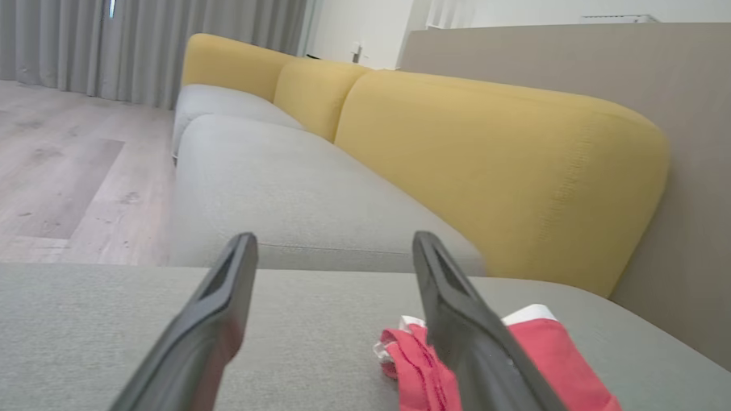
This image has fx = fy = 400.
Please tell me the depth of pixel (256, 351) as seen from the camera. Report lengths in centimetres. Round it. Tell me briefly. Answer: Measured from the camera, pixel (256, 351) is 28 centimetres away.
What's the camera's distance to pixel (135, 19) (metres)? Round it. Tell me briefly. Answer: The z-distance from the camera to pixel (135, 19) is 2.88 metres.
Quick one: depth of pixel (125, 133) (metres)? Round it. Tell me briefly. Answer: Pixel (125, 133) appears at a camera distance of 2.15 metres.
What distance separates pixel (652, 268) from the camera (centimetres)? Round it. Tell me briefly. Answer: From the viewpoint of this photo, pixel (652, 268) is 87 centimetres away.
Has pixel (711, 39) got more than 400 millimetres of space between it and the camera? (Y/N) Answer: Y
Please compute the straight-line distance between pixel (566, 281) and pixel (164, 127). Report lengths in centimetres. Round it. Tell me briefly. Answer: The estimated distance from pixel (164, 127) to pixel (566, 281) is 251 centimetres.
